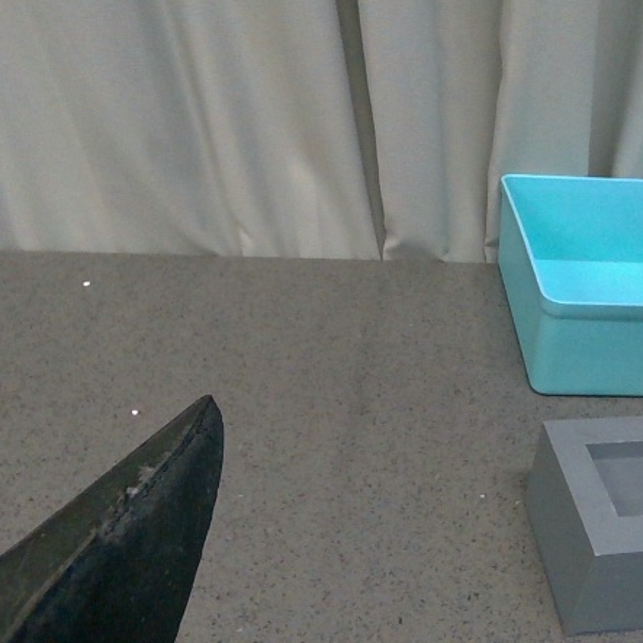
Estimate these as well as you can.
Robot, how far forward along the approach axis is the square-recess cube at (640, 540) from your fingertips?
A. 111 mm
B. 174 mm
A.
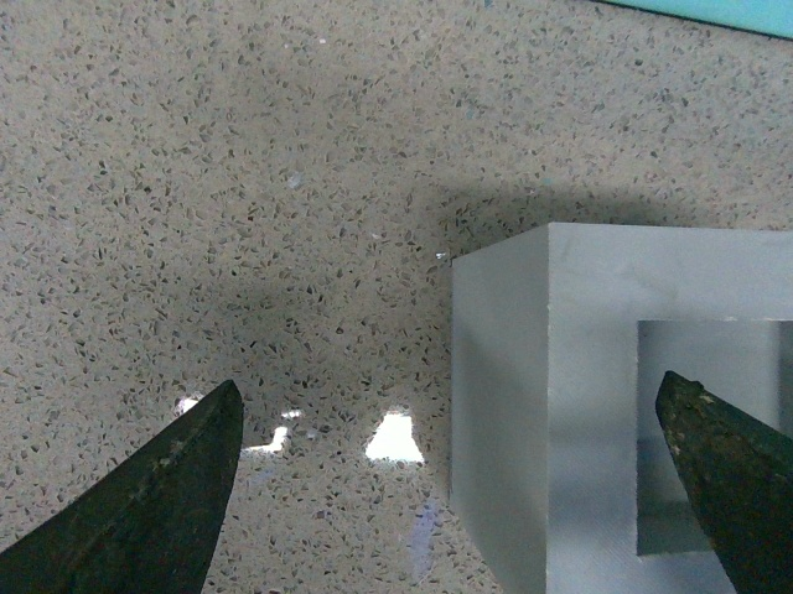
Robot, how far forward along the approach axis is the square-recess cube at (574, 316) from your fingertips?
6 mm.
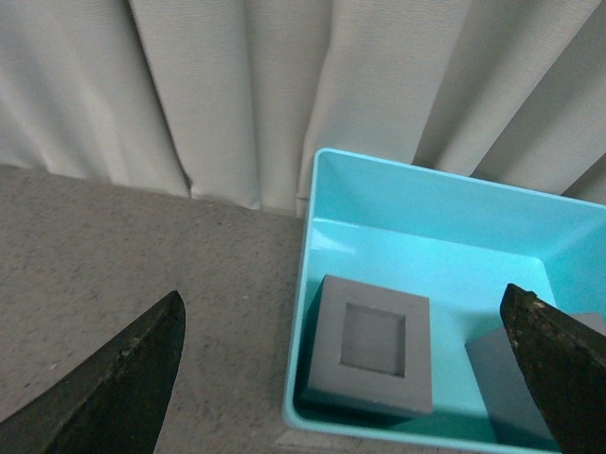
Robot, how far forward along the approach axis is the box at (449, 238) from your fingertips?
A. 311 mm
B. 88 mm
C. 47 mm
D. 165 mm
A.
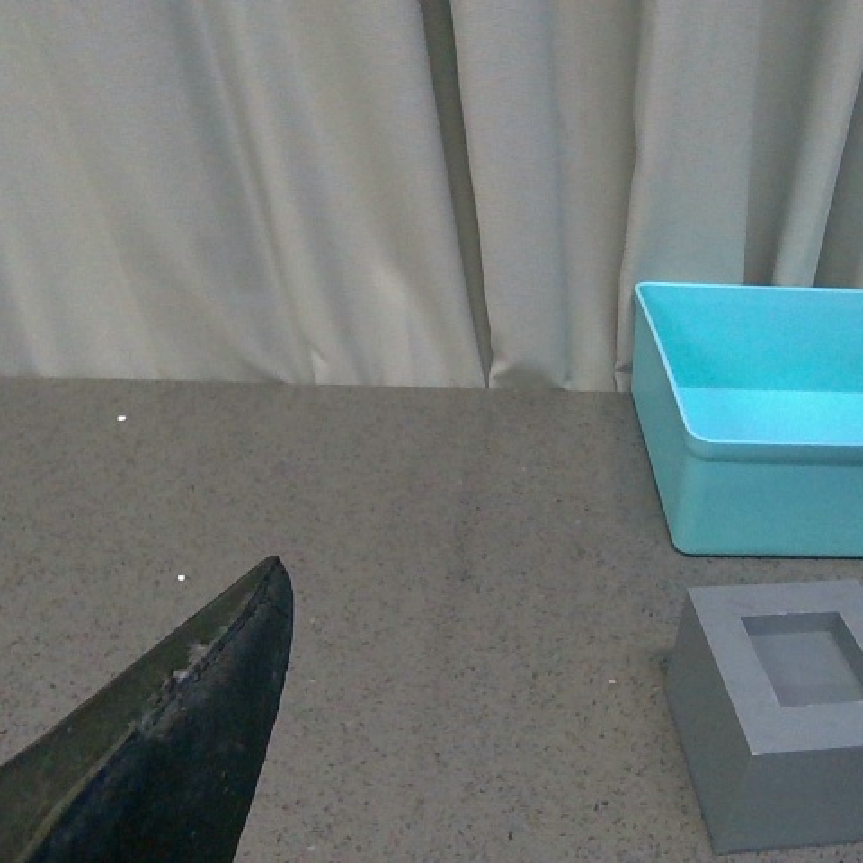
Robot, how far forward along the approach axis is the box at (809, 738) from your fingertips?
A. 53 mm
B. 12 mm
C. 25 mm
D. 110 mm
D.
